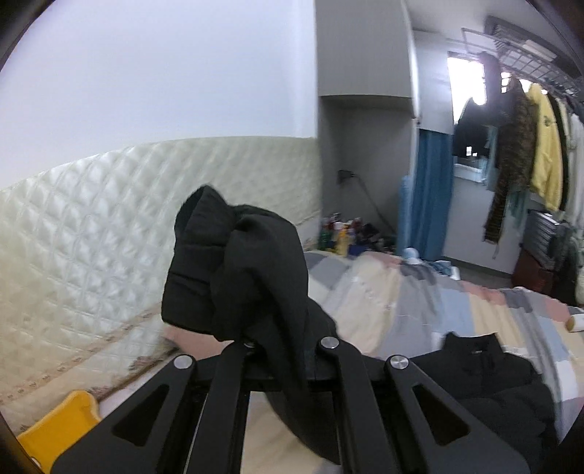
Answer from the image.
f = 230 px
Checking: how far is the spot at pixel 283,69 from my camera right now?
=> 0.771 meters
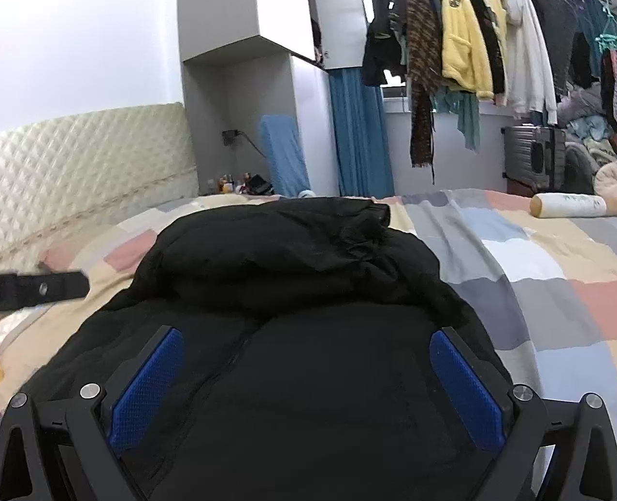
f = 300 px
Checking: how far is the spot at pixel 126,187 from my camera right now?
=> 0.928 meters
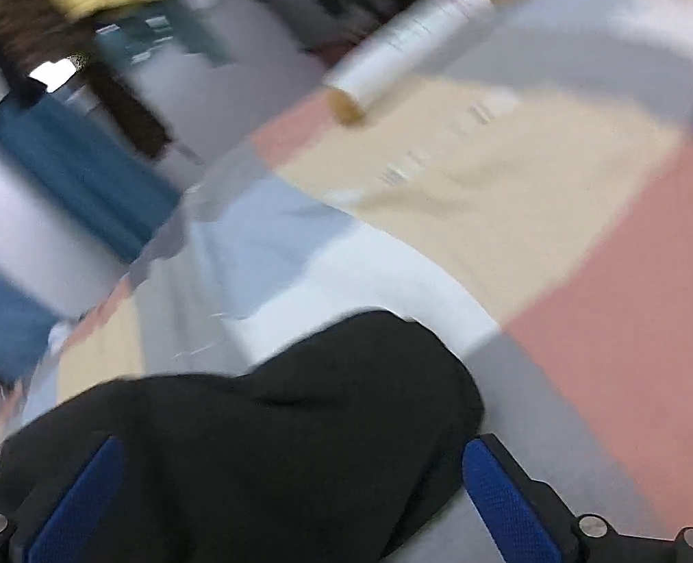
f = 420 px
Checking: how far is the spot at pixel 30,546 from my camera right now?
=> 0.050 meters
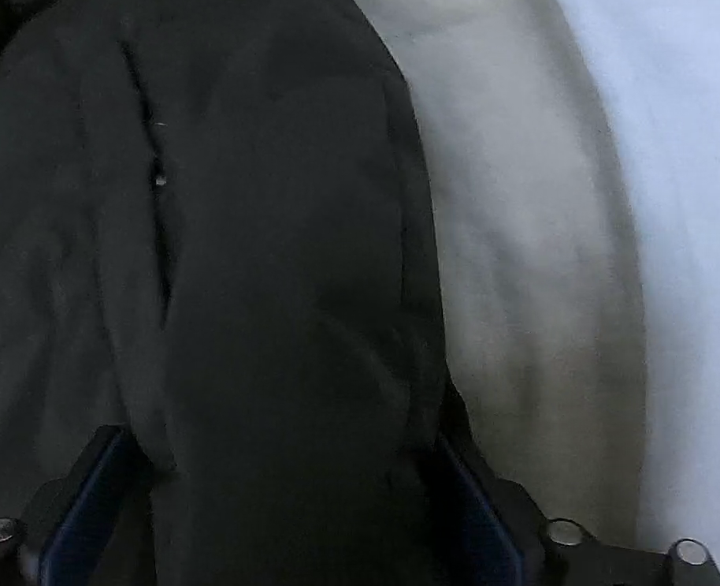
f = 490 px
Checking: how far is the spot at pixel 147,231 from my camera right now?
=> 0.118 meters
